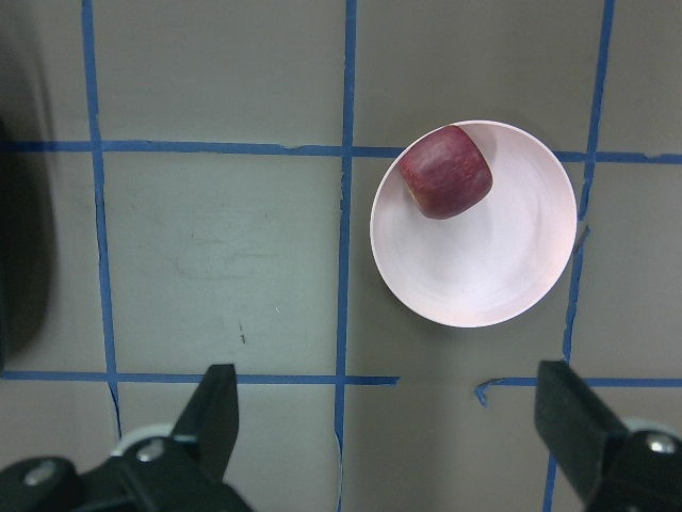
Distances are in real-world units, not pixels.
> how far is it the spot at pixel column 400, row 392 to the spot at pixel column 534, row 447
6.5 inches.
> how far is it the spot at pixel column 325, row 456 to the spot at pixel column 20, row 238
14.9 inches.
> how far is it the spot at pixel column 422, row 62 to the spot at pixel column 52, row 366
18.7 inches.
